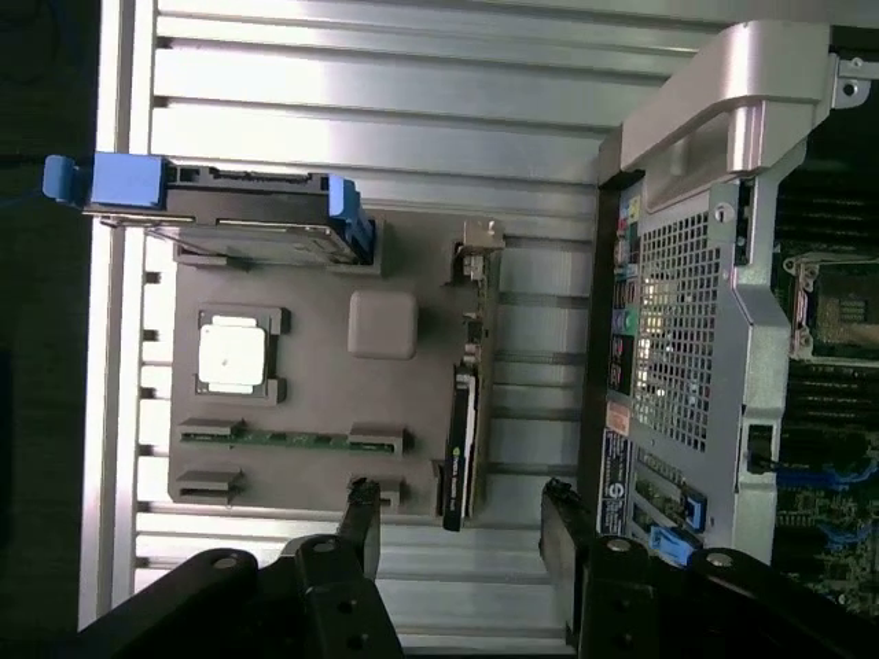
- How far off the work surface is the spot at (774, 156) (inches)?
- Its height is 6.5 inches.
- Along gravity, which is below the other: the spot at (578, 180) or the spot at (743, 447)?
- It's the spot at (578, 180).
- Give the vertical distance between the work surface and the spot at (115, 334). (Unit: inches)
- It's 0.0 inches up.
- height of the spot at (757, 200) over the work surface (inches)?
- It's 6.0 inches up.
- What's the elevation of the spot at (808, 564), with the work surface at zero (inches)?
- Its height is 0.7 inches.
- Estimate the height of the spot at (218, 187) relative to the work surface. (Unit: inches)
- Its height is 6.2 inches.
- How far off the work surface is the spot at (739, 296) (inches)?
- It's 6.2 inches up.
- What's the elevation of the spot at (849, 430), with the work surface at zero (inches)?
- It's 0.8 inches up.
